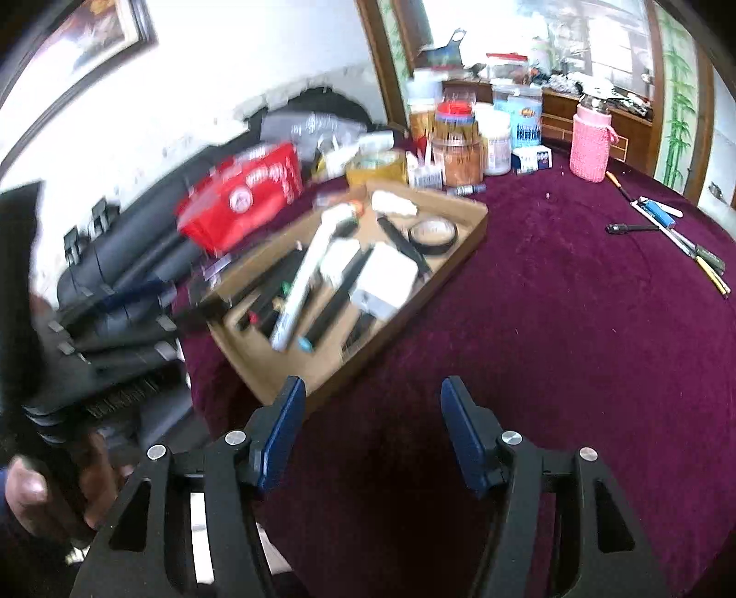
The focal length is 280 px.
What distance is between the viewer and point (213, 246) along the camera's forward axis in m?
0.835

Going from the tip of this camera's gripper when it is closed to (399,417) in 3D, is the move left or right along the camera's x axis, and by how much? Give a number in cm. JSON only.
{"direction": "right", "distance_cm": 2.1}

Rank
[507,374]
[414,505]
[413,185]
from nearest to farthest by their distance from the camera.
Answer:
[414,505] < [507,374] < [413,185]

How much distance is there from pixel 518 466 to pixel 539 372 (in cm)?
16.9

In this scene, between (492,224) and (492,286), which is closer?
(492,286)

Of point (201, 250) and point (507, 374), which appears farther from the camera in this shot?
point (201, 250)

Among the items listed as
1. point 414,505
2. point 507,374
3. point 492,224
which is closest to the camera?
point 414,505

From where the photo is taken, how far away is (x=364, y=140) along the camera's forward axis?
1.071 metres

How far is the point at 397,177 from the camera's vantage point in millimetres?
416

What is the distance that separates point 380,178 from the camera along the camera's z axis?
0.407 m

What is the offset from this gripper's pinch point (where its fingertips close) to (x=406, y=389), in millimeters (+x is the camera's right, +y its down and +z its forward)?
(28, 25, 87)

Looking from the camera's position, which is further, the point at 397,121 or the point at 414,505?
the point at 397,121

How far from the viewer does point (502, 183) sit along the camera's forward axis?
392mm

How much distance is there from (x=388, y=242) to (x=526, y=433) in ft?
0.821

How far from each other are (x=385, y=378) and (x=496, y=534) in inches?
7.20

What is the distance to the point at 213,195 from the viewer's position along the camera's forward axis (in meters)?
0.727

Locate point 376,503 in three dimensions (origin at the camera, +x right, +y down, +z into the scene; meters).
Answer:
(0.005, 0.133, 0.163)

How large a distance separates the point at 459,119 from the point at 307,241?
28.0cm

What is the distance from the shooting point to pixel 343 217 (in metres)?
0.362

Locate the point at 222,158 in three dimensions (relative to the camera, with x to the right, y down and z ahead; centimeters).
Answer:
(-62.9, -65.4, 96.2)

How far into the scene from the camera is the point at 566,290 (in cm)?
24.2

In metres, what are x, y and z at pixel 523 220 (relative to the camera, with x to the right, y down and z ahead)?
(0.204, -0.121, 0.324)

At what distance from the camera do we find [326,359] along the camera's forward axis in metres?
0.238

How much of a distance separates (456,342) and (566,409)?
0.113 meters

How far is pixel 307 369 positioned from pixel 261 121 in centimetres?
126.2

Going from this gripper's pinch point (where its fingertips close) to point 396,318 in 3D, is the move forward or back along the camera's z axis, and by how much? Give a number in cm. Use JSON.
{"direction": "forward", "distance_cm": 9.4}

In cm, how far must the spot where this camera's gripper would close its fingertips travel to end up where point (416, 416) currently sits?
9.0
